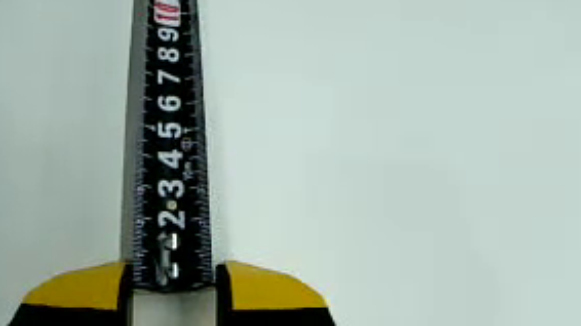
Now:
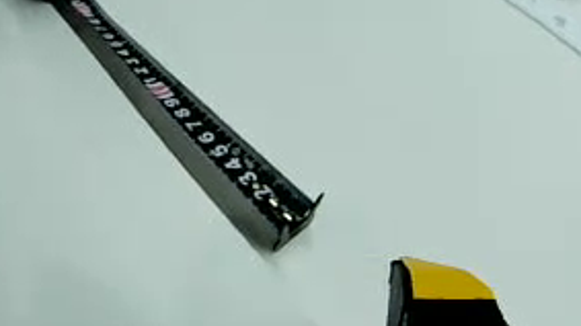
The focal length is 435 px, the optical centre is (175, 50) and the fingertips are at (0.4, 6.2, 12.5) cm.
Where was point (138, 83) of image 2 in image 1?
out of view
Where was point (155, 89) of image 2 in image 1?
[163, 6]
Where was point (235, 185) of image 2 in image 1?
[145, 157]
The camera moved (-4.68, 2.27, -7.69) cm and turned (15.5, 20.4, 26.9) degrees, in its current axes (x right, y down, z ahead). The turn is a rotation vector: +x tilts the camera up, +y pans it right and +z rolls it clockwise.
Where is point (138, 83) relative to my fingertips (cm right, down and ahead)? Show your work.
Same point in image 1: out of view, so can't triangulate
Depth by eye ≈ 23.5 cm
Right of the camera = (x - centre x) × depth / focal length = (138 - 175) × 23.5 / 435 = -2.0 cm
Down from the camera = (y - centre y) × depth / focal length = (83 - 50) × 23.5 / 435 = 1.8 cm
Offset = (right, down, depth) - fingertips = (-2.0, 1.8, 23.5) - (0.4, 6.2, 12.5) = (-2.4, -4.4, 11.0) cm
Between the fingers? no
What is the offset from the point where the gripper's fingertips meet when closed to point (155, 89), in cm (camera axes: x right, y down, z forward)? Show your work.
Same point in image 1: (163, 6)
Lens distortion: small
With the camera's turn undone = (163, 6) rotated by (-15.5, -20.4, -26.9) degrees = (11, 173)
Parallax in x = 11 - 155 = -144 px
Pixels from centre = 11 - 175 = -164 px
Depth = (focal length × move right - pixels from centre × move ahead) / parallax = (435 × (-4.68) - (-164) × (-7.69)) / (-144) = (-2035.8 - 1261.16) / (-144) = -3296.96 / (-144) = 22.9 cm
Right of the camera = (x - centre x) × depth / focal length = (155 - 175) × 22.9 / 435 = -1.1 cm
Down from the camera = (y - centre y) × depth / focal length = (89 - 50) × 22.9 / 435 = 2.1 cm
Offset = (right, down, depth) - fingertips = (-1.1, 2.1, 22.9) - (0.4, 6.2, 12.5) = (-1.5, -4.1, 10.4) cm
Between the fingers? no
